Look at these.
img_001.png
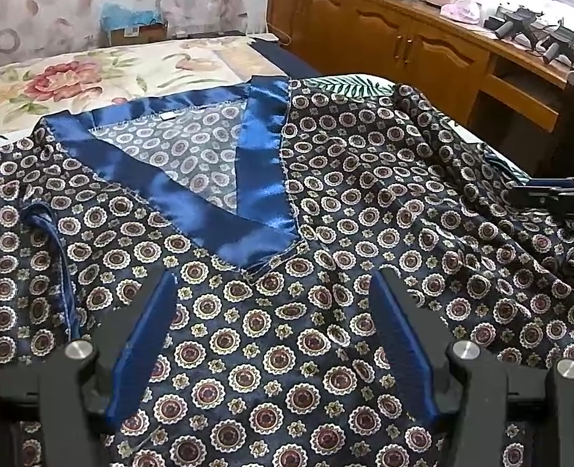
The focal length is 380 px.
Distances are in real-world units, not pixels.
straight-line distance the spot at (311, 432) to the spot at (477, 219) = 0.201 meters.
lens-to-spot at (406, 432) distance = 0.160 meters.
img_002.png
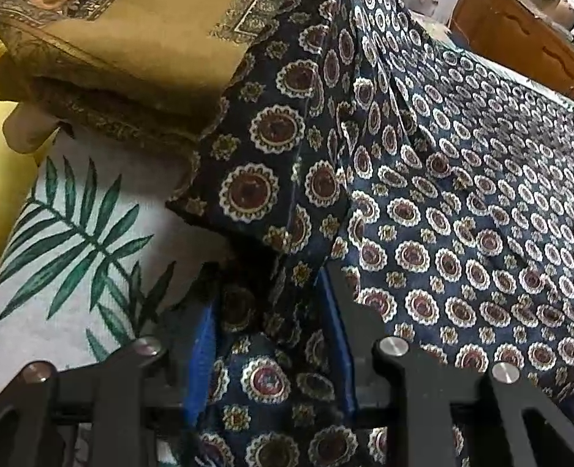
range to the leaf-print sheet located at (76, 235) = 0.124 meters.
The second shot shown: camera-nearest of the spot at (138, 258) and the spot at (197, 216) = The spot at (197, 216).
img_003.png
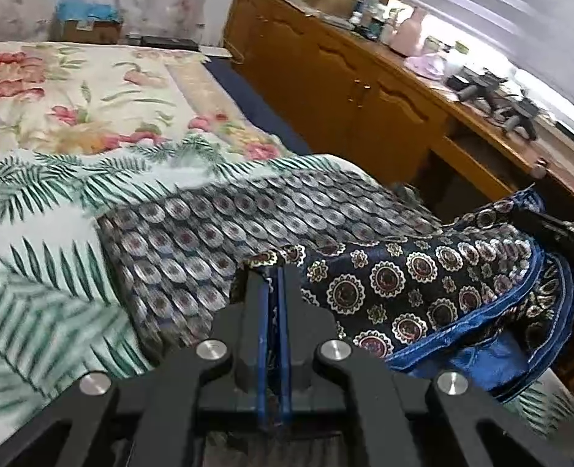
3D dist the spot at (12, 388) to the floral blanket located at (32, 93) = 0.924 meters.
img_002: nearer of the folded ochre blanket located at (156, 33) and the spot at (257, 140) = The spot at (257, 140).
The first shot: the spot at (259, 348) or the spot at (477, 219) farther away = The spot at (477, 219).
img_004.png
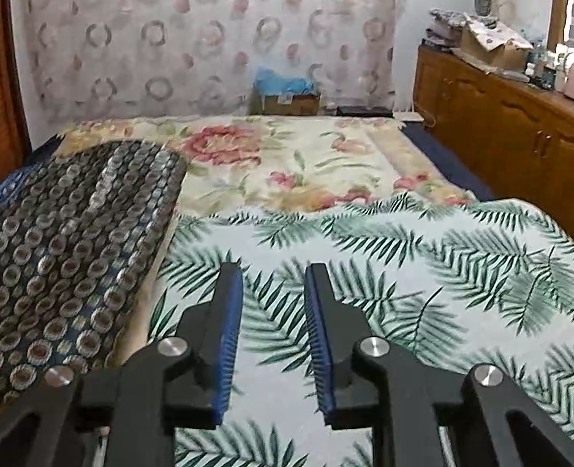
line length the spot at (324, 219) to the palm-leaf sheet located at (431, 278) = 0.148 meters.
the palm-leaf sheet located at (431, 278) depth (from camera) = 0.378 meters.
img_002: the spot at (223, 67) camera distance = 0.127 meters.
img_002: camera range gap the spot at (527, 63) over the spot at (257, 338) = 1.312 meters.
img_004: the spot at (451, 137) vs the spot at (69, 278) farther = The spot at (451, 137).
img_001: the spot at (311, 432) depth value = 0.159 meters.
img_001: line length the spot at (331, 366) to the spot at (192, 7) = 2.159 meters.
